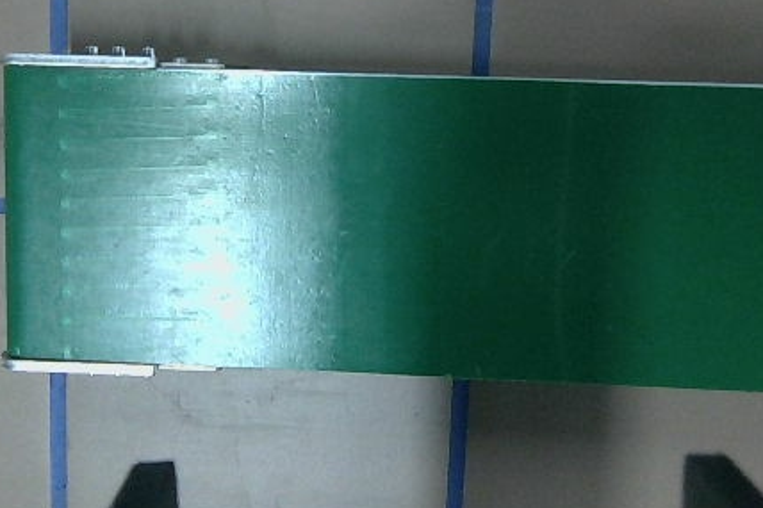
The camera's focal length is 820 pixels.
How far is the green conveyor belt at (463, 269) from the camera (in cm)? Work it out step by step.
Real span ≈ 14.8 cm
Endpoints: (460, 376), (469, 79)
Span in pixels = √((469 - 460)² + (376 - 79)²) = 297 px
Distance = focal length · real span / span in pixels = 820 · 14.8 / 297 = 40.9 cm
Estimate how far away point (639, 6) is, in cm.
46.0
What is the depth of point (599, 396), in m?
0.484
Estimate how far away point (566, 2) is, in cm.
46.2
